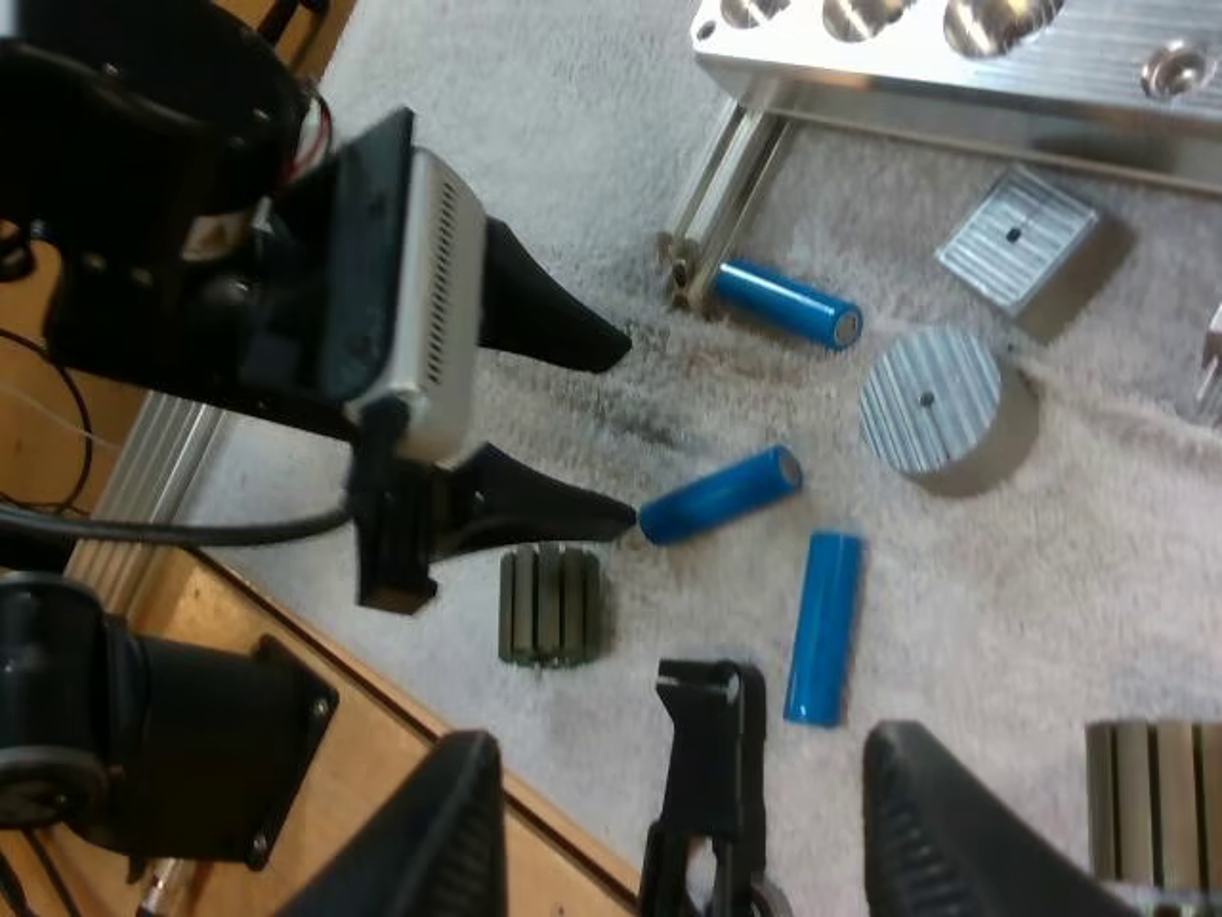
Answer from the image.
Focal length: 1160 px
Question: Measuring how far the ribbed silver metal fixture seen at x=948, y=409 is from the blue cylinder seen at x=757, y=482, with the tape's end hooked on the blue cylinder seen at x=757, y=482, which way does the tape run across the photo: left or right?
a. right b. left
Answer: a.

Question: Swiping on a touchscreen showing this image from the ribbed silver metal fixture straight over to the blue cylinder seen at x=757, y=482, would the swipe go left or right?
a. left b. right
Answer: a.

